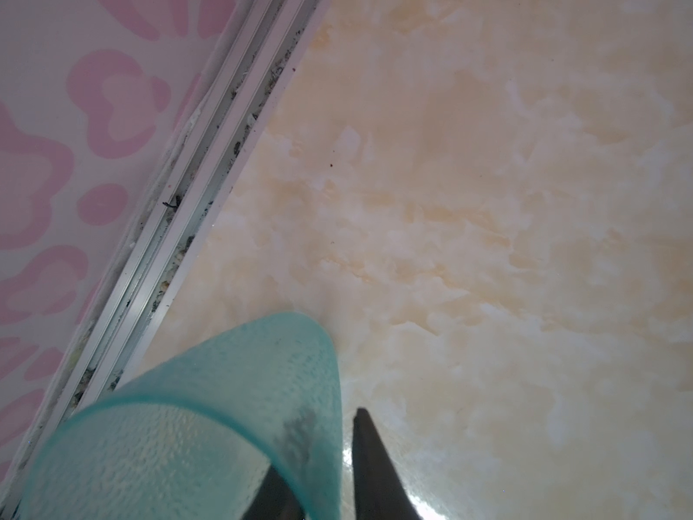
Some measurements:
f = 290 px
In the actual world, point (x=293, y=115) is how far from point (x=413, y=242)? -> 9.6 centimeters.
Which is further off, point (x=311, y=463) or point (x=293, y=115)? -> Point (x=293, y=115).
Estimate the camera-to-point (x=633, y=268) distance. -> 15.8 centimeters.
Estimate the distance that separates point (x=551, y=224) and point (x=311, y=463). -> 15.9 centimeters.
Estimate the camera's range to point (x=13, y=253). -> 16.1 centimeters.
